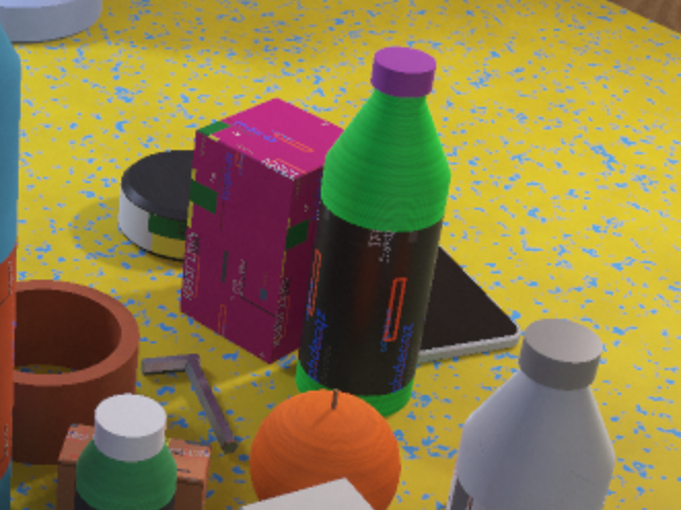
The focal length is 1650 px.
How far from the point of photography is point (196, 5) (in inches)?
51.72

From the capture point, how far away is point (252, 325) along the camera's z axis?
895 millimetres

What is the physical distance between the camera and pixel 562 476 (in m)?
0.64

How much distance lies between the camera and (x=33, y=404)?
779 mm

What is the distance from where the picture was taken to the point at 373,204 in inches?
31.49

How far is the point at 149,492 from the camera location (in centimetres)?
69.1

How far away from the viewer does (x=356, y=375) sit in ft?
2.79

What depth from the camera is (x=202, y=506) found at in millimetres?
763

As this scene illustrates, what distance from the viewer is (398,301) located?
32.69 inches
